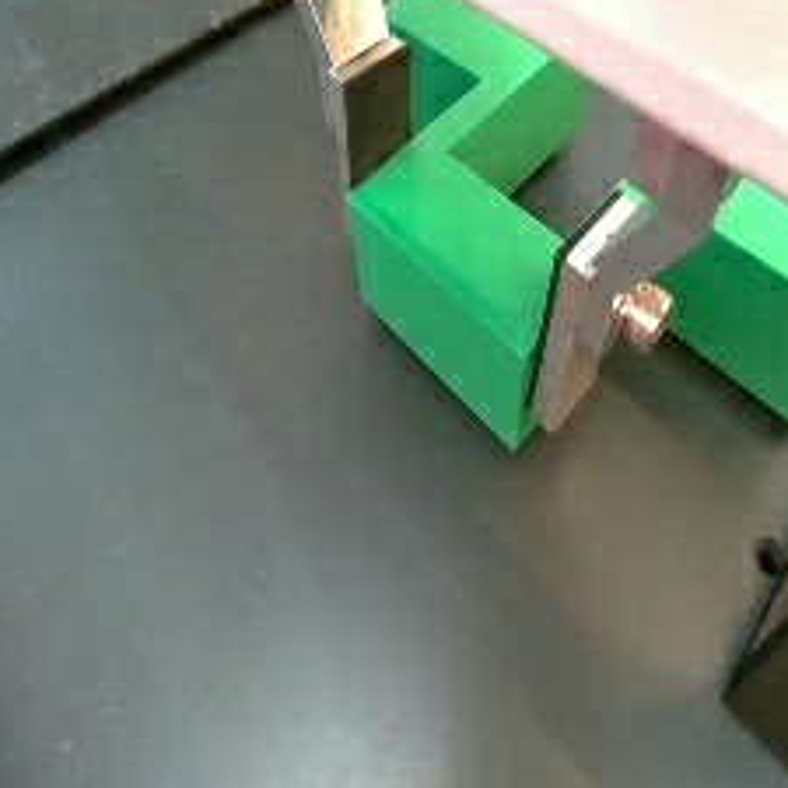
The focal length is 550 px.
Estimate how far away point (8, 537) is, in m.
0.143
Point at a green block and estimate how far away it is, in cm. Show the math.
Position in the image: (457, 271)
Edges: (352, 197), (539, 226)
Size in the image = √((539 − 352)² + (226 − 197)²) = 189 px
Physical size ≈ 5.3 cm
Depth = focal length × physical size / size in the image = 550 × 5.3 / 189 = 15.4 cm
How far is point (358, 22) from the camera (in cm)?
14.8
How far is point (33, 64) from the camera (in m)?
0.216
